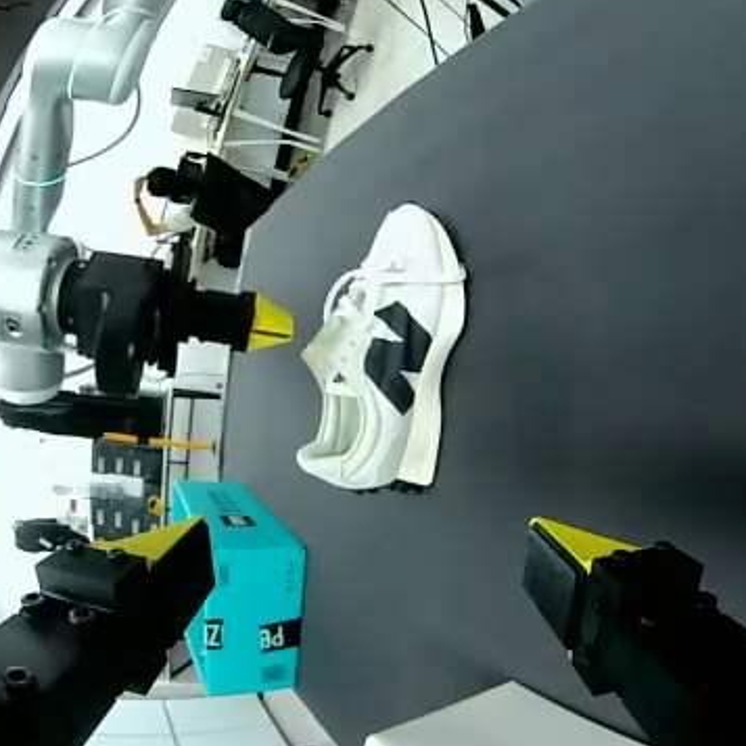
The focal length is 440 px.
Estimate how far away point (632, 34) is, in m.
0.253
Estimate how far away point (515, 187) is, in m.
0.370
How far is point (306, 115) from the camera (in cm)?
353.3
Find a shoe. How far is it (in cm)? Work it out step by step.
Position in the image: (395, 316)
Endpoints: (354, 487), (410, 206)
Apparent size = √((410 − 354)² + (487 − 206)²) = 287 px
Real size ≈ 27.5 cm
Depth = focal length × real size / apparent size = 440 × 27.5 / 287 = 42.2 cm
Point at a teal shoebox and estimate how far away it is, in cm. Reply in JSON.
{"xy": [245, 625], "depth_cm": 56.4}
